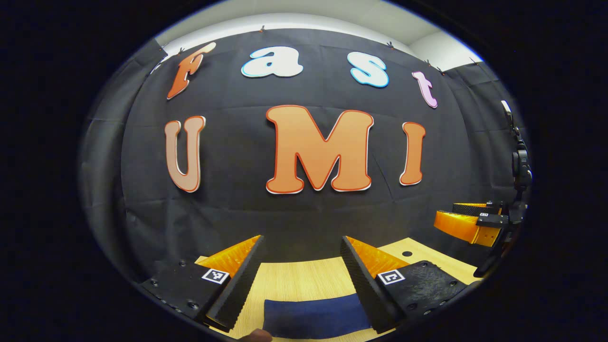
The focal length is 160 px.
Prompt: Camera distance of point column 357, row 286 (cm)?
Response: approx. 7.7 cm

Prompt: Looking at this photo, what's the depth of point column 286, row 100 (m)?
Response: approx. 0.433 m

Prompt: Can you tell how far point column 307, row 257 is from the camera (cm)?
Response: approx. 57.4 cm

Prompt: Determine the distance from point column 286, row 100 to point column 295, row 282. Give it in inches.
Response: approx. 31.3 in

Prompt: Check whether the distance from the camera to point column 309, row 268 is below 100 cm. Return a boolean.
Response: true

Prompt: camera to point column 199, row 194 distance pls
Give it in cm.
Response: approx. 45.1 cm

